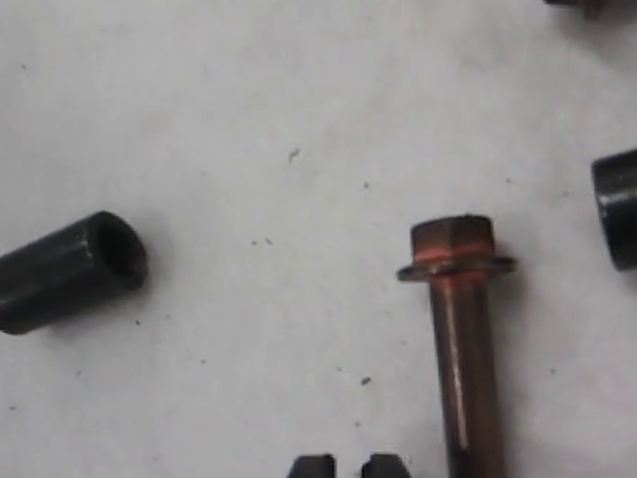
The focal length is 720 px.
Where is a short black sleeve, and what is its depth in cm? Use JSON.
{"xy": [62, 273], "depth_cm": 15.2}
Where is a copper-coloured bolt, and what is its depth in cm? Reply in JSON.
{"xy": [464, 378], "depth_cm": 12.3}
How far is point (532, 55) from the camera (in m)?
0.129
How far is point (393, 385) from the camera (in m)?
0.139
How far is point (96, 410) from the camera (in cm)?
16.9
